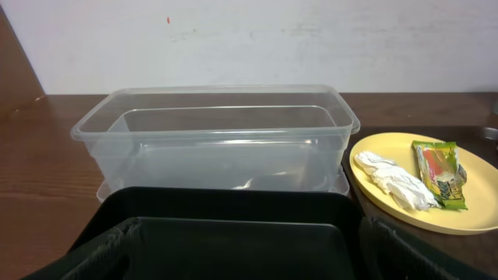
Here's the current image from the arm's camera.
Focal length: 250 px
Looking at the image, is the green-and-orange packet situated on the gripper's left or right? Right.
how far is the green-and-orange packet in front of gripper along the direction its pointing 212 millimeters.
